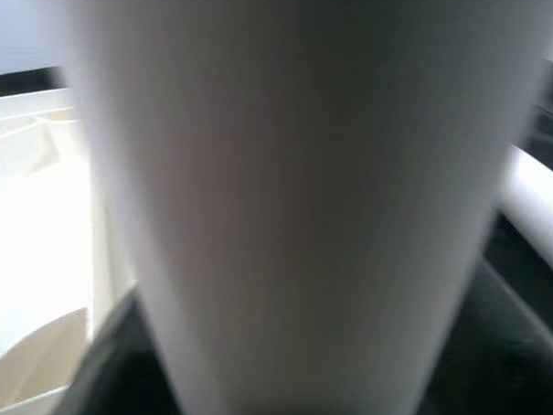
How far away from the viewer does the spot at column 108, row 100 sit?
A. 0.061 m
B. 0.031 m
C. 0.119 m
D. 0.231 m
A
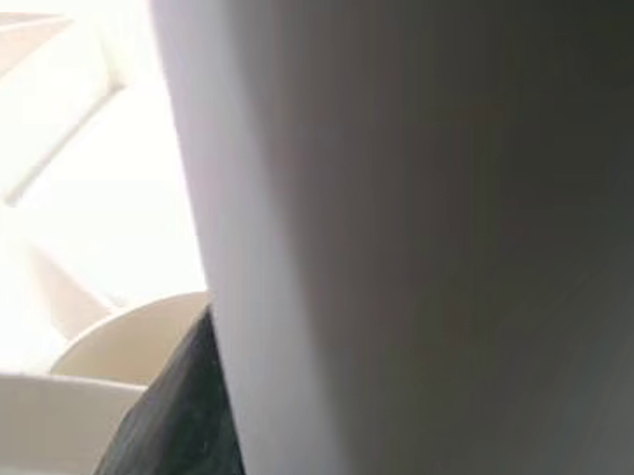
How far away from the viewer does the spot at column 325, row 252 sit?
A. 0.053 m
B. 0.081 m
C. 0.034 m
A
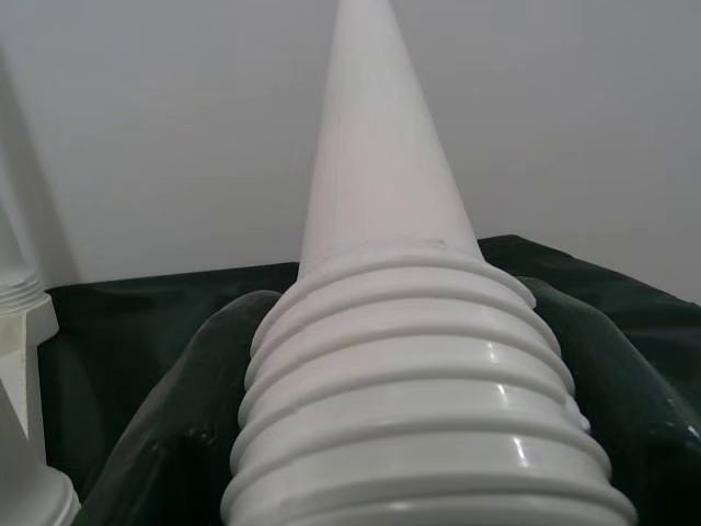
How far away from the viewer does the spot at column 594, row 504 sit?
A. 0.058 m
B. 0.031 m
A
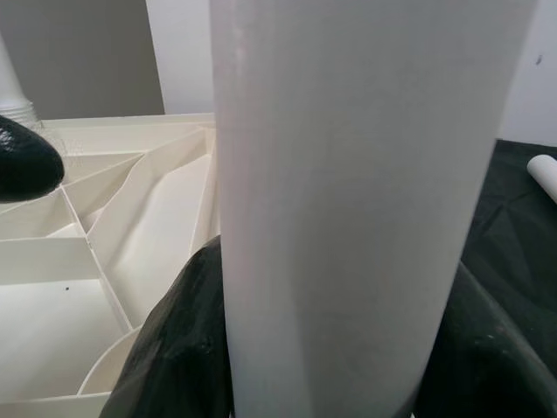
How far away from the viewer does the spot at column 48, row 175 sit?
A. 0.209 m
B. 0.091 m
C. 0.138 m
B
